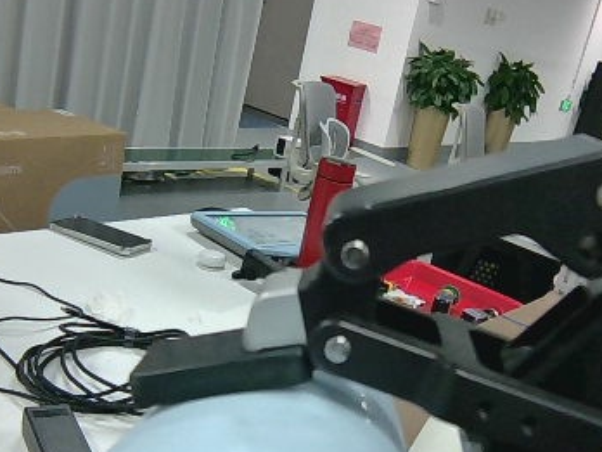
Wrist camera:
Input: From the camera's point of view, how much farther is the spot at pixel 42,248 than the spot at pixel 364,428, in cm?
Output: That's about 112.0cm.
